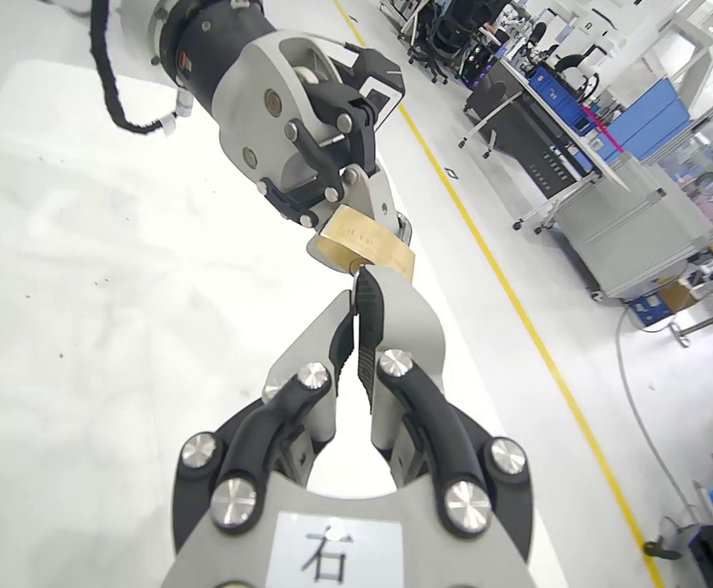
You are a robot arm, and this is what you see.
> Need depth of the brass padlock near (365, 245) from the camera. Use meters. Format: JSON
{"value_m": 0.15}
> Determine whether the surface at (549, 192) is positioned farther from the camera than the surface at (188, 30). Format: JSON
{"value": true}
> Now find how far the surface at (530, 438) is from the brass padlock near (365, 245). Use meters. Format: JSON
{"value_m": 1.69}
